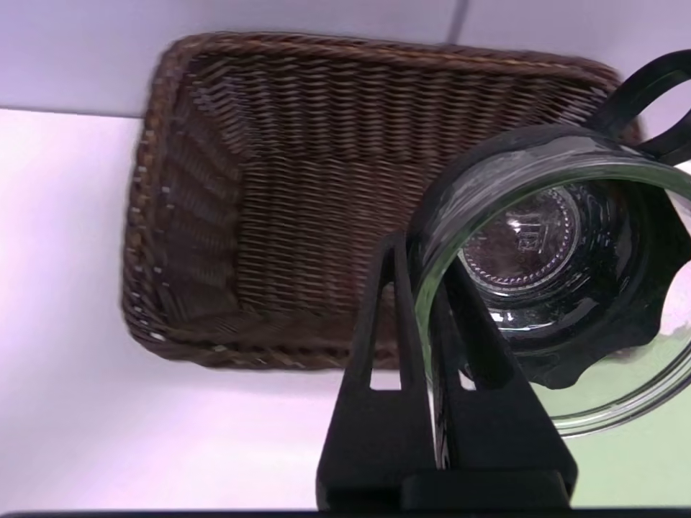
Measured in 3D, the distance from point <159, 178> to the basket at pixel <261, 201> is 105 millimetres.
Measured from the camera, the closer of the basket at pixel <261, 201> and point <198, 471> is point <198, 471>.
Point <631, 52> has a depth from the camera of 283 millimetres.
